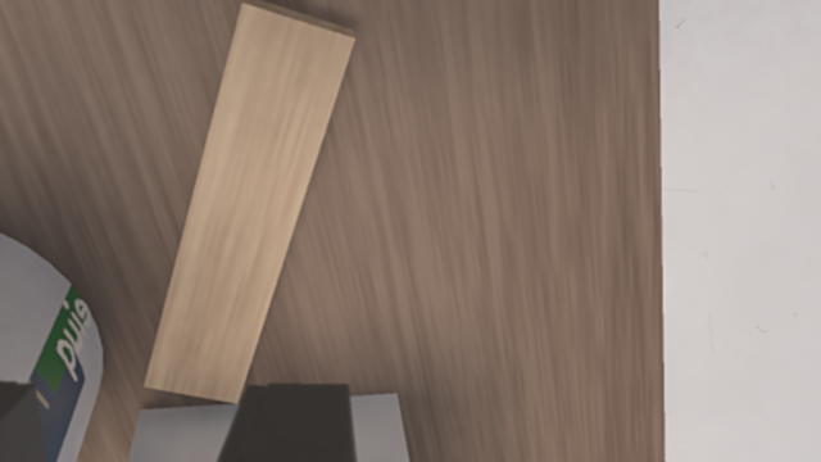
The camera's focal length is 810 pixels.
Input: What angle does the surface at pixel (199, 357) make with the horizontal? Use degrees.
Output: about 0 degrees
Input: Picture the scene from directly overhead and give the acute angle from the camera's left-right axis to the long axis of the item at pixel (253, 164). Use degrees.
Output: about 70 degrees
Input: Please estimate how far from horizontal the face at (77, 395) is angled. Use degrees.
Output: about 90 degrees
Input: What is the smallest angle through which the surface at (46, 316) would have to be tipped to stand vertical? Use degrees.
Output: about 0 degrees
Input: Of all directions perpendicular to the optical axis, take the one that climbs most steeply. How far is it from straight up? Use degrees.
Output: about 61 degrees
